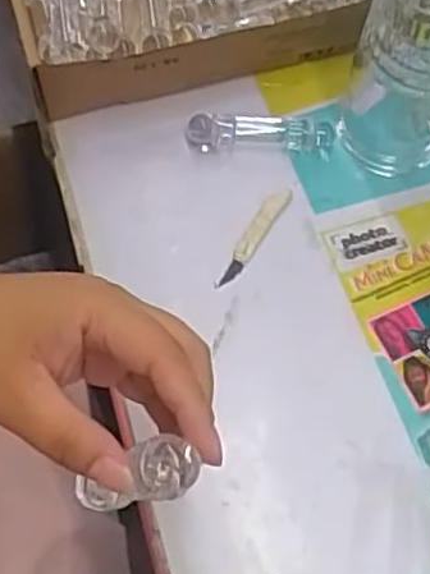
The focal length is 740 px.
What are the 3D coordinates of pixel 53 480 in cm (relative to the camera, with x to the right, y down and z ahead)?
(-8.8, 10.4, 42.3)

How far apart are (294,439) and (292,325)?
0.07m

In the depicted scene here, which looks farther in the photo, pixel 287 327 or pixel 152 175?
pixel 152 175

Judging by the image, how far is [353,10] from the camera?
48.0 centimetres

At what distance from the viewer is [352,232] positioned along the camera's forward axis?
463 mm

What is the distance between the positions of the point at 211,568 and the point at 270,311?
0.462ft

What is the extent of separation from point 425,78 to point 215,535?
26.8cm

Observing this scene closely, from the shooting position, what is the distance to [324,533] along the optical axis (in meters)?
0.40

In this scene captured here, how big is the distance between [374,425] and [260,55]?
0.824ft

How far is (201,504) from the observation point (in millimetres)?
401

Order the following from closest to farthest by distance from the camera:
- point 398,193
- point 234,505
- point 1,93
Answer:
point 234,505, point 398,193, point 1,93

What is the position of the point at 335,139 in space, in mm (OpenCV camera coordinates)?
(82, -99, 485)

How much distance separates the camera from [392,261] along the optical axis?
1.490 feet

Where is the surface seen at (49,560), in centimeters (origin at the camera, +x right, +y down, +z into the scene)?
(-8.6, 14.2, 41.4)

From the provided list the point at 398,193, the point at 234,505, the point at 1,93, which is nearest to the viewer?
the point at 234,505

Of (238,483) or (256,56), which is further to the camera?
(256,56)

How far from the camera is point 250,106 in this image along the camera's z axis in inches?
19.35

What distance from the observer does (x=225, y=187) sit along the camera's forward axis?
47.4cm

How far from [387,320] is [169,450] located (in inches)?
7.98

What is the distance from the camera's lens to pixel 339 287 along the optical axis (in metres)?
0.45

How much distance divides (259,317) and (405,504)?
0.419 ft

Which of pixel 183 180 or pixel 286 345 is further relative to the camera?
pixel 183 180

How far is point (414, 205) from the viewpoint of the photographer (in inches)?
18.28
